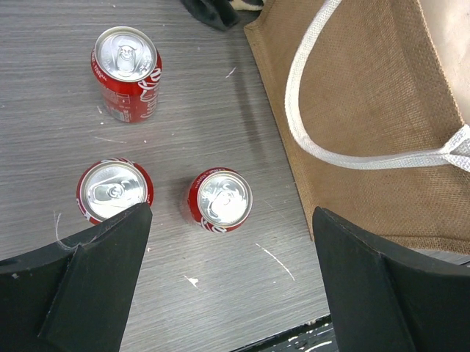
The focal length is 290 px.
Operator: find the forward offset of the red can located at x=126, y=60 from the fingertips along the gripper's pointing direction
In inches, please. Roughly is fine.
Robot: 6
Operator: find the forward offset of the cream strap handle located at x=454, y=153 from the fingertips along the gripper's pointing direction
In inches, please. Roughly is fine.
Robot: 2
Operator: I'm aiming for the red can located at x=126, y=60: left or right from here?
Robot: left
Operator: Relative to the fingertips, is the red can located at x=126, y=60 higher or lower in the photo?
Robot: higher
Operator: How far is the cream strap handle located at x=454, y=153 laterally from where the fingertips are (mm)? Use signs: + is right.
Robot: 151
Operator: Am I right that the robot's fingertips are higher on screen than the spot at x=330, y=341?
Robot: yes
